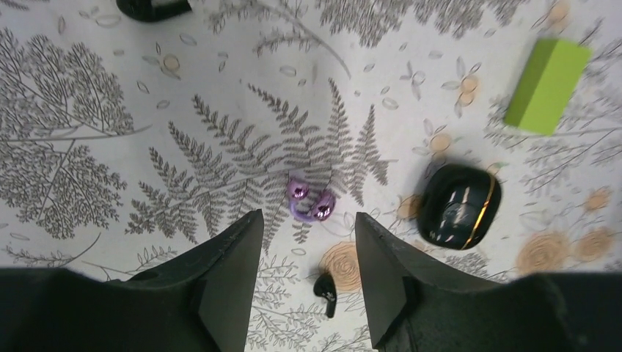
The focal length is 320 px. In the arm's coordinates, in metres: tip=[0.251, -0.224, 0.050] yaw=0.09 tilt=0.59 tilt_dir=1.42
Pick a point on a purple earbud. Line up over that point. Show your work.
Purple earbud: at (323, 208)
Where the gripper would land: (298, 192)
Offset right in the image ~ 0.015 m
Offset up in the image ~ -0.011 m
Image right, in the arm's axes = (cos(yaw), sin(yaw)) = (cos(0.09), sin(0.09)) = (0.996, 0.090)
Image up, in the arm's axes = (-sin(yaw), cos(yaw)) = (-0.090, 0.996)
Move = offset right * image right + offset up * image up = 0.015 * (0.996, 0.090) + (-0.011) * (-0.090, 0.996) = (0.016, -0.010) m
Goal = tip + move = (0.251, -0.224) + (0.016, -0.010) = (0.267, -0.234) m
Distance to move = sqrt(0.016**2 + (-0.010)**2) = 0.019 m
Already lined up (within 0.02 m)? 0.019 < 0.02, so yes
